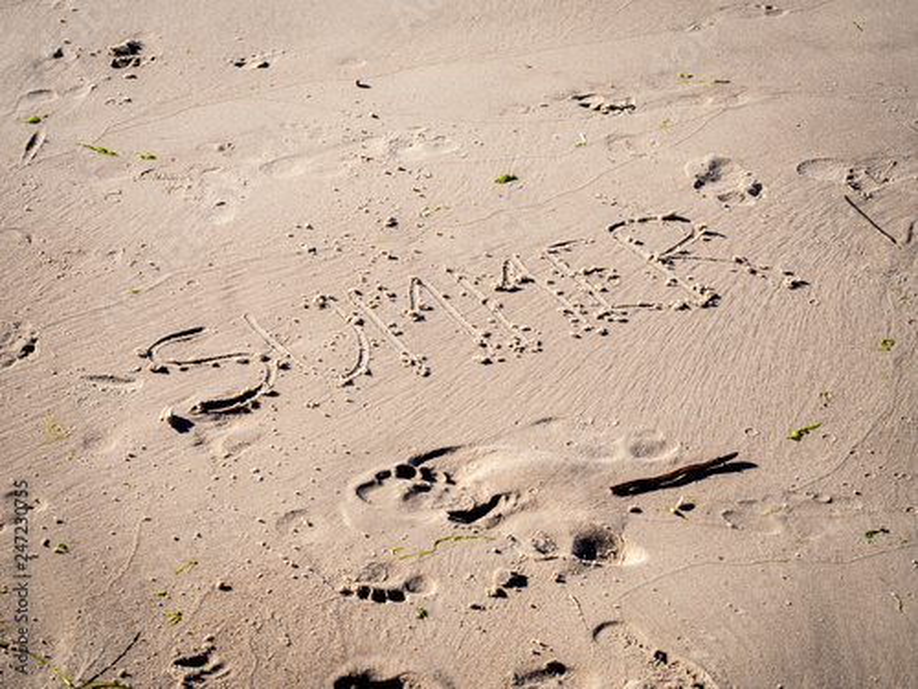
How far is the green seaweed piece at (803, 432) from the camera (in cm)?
343.4
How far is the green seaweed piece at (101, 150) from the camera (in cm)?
491.8
